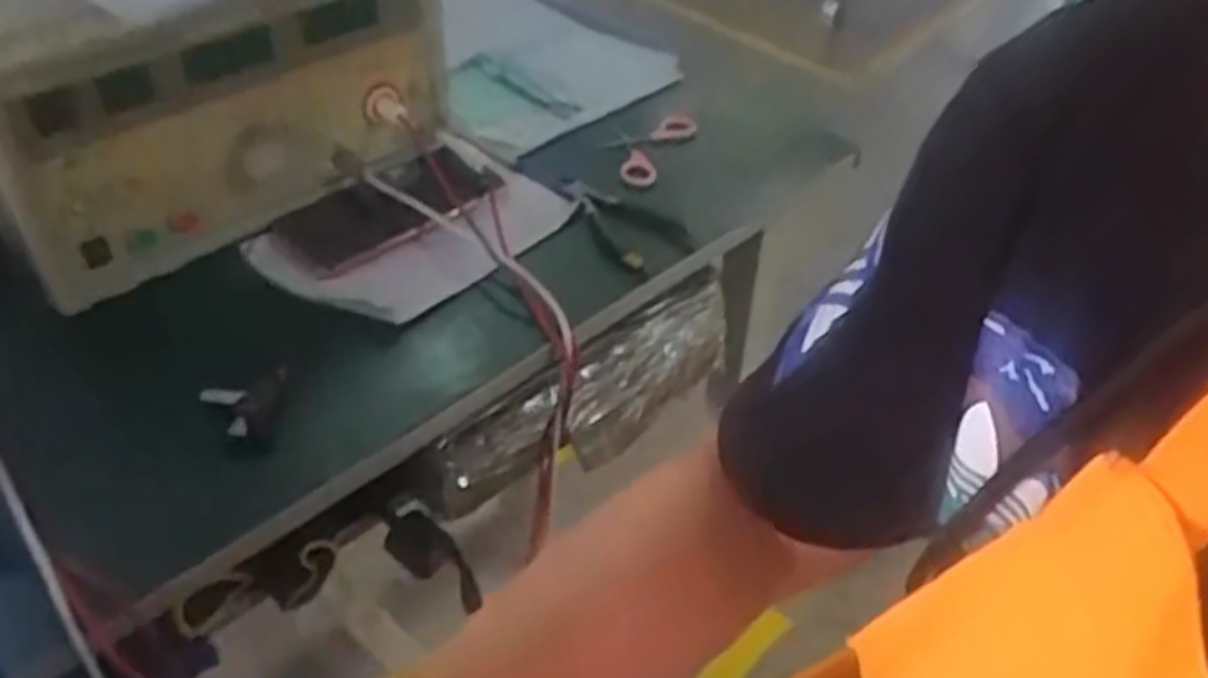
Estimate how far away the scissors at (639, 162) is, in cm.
85.2
